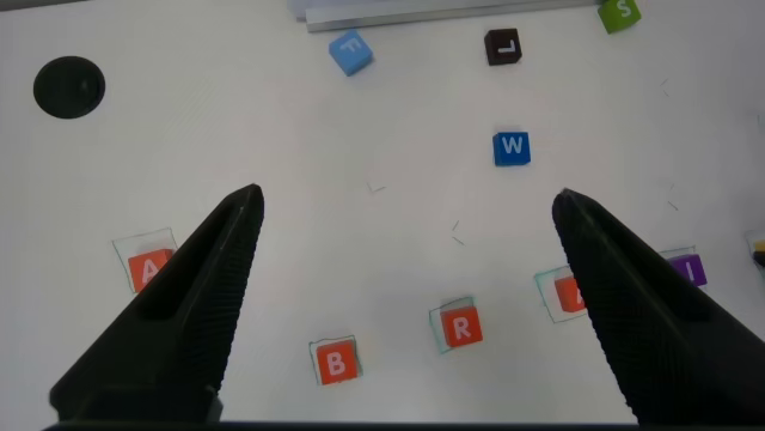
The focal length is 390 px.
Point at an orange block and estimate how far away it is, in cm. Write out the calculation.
Location: (336, 354)
Edges: (319, 366), (355, 358)
Apparent size = √((355 − 319)² + (366 − 358)²) = 37 px
Real size ≈ 3.0 cm
Distance from the camera = focal length × real size ÷ apparent size = 390 × 3.0 ÷ 37 = 31.6 cm
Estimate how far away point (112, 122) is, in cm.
33.9
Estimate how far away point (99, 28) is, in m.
0.35
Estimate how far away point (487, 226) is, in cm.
36.4
